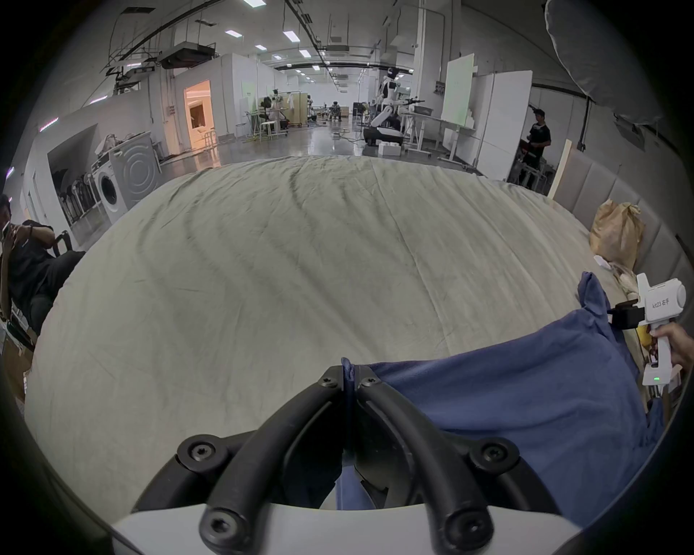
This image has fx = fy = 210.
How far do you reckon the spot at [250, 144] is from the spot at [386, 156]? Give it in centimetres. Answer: Approximately 328 centimetres.
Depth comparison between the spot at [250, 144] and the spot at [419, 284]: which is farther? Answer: The spot at [250, 144] is deeper.
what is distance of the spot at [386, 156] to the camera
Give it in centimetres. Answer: I'd estimate 268 centimetres.
